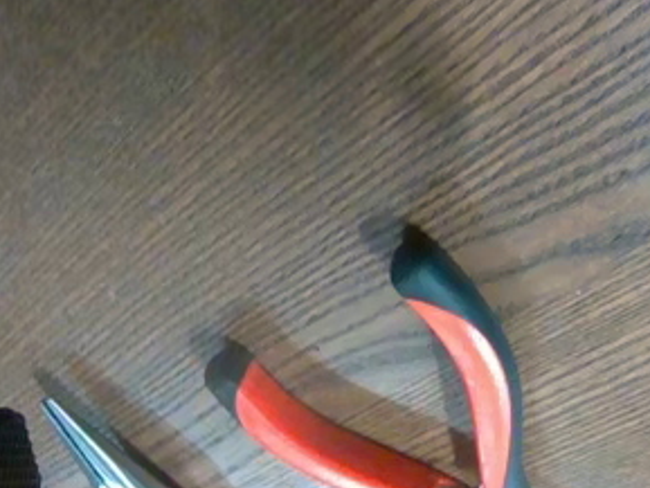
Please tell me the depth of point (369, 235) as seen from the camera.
About 16.4 cm.
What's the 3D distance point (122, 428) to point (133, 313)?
About 4.4 cm.
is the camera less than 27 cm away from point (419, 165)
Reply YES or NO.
YES.
